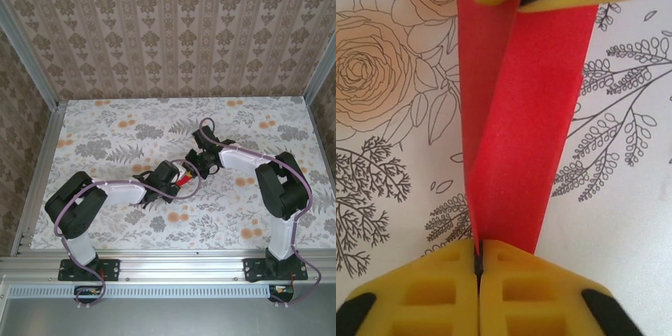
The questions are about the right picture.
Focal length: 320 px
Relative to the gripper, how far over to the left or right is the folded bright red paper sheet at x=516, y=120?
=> 1.1 cm right.
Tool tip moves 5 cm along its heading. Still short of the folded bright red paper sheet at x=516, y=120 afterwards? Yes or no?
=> No.
